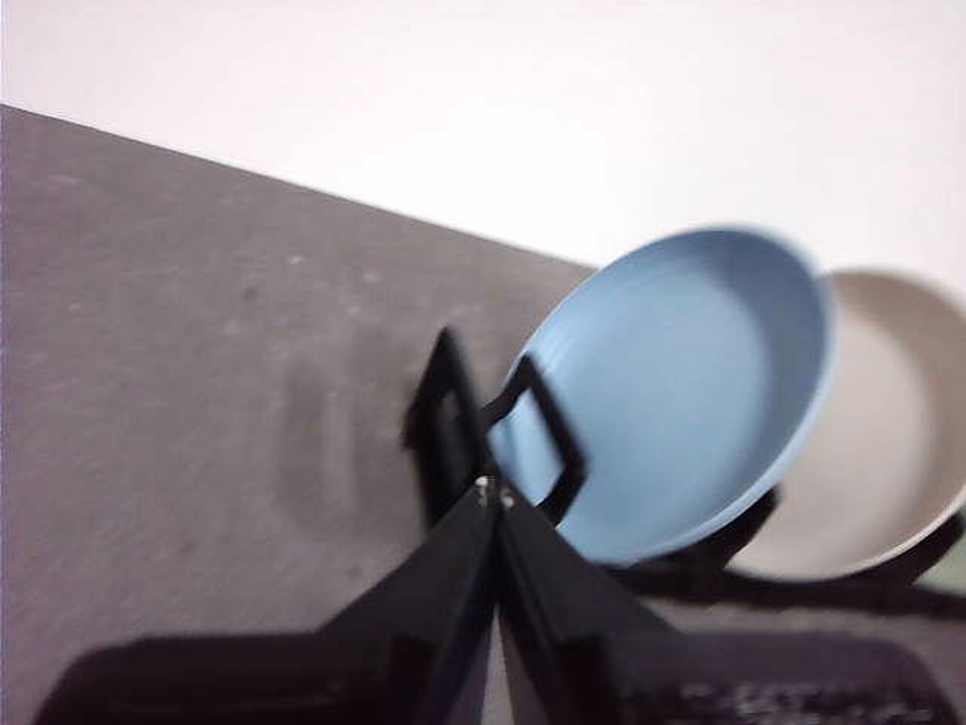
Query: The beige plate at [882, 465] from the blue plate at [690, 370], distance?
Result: 11.7 centimetres
